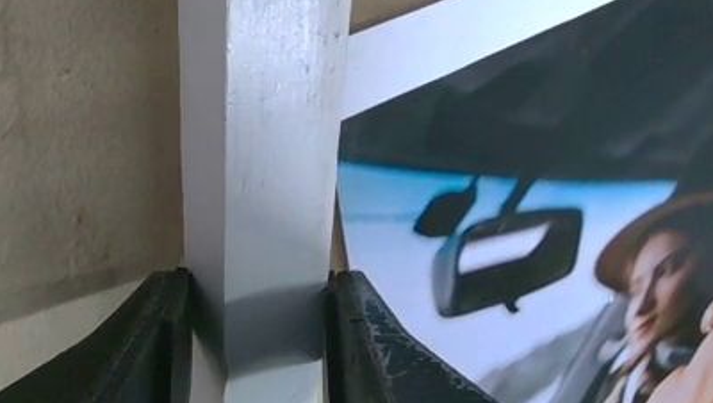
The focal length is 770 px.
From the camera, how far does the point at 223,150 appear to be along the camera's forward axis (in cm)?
11.7

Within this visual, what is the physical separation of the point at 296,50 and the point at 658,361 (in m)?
0.228

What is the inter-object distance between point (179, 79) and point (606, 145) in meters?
0.123

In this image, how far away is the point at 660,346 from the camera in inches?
11.22

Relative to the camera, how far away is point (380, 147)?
6.47 inches

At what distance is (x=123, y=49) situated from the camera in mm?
129

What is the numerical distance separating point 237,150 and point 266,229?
1.5cm

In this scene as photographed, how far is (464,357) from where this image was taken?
0.220 metres

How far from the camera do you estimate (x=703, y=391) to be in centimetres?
32.6

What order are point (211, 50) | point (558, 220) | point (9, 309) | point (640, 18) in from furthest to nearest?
point (558, 220) → point (640, 18) → point (9, 309) → point (211, 50)

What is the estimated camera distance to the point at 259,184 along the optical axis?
0.121 meters

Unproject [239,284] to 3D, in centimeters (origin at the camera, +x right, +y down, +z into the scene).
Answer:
(-2.0, 1.4, 12.8)

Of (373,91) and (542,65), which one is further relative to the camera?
(542,65)

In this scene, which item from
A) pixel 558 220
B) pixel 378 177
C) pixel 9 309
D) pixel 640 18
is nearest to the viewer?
pixel 9 309

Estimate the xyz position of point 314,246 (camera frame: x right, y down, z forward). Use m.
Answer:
(-0.007, 0.008, 0.131)

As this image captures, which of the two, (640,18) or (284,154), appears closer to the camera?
(284,154)

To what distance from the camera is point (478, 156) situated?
183 millimetres

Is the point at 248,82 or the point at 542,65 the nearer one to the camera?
the point at 248,82

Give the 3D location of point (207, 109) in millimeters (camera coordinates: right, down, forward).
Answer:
(-23, -14, 118)

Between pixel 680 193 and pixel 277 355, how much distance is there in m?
0.158

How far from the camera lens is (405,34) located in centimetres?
15.4

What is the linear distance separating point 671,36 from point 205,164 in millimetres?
139

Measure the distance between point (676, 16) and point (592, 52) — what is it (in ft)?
0.100
